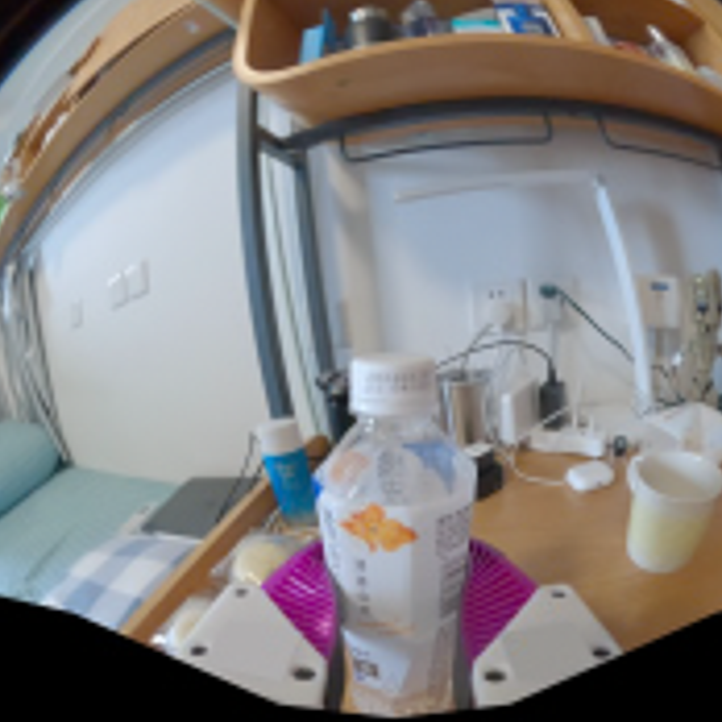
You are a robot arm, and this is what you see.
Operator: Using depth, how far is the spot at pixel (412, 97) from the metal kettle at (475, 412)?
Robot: 43.0 cm
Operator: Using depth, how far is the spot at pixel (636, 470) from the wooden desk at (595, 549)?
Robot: 8.4 cm
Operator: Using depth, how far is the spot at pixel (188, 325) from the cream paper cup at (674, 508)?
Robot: 85.9 cm
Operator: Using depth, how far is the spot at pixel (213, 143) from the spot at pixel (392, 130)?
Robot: 46.1 cm
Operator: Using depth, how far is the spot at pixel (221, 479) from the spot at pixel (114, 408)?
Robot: 44.3 cm
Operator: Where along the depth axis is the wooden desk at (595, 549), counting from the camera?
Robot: 24.2 cm
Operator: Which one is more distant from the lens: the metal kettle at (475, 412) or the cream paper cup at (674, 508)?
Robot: The metal kettle
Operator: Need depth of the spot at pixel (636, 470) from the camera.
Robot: 22.5 cm
